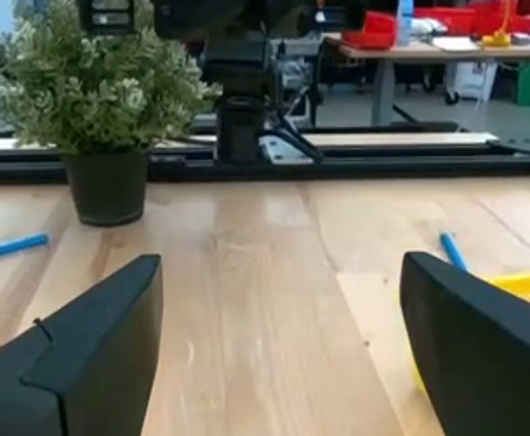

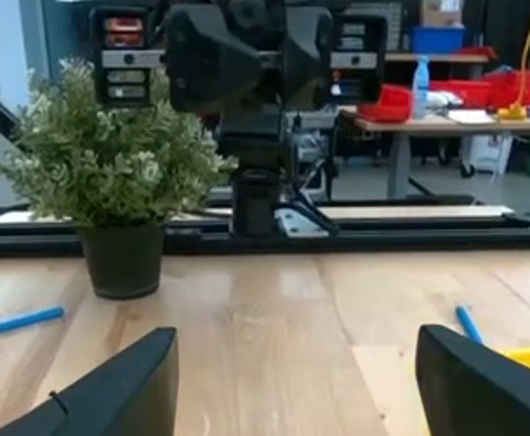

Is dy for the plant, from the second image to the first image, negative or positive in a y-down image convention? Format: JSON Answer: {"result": "negative"}
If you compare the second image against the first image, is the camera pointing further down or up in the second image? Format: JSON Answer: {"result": "up"}
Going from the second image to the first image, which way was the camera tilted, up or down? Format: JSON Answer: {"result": "down"}
